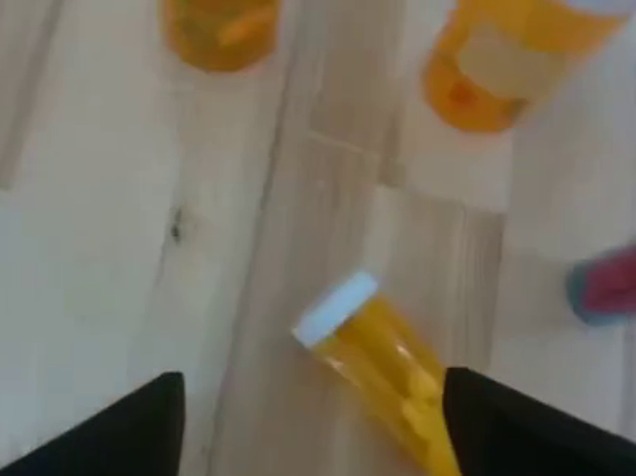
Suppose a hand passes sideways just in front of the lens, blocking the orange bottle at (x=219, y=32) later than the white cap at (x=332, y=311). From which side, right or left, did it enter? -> right
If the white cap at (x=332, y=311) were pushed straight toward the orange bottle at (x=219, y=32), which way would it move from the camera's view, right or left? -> left
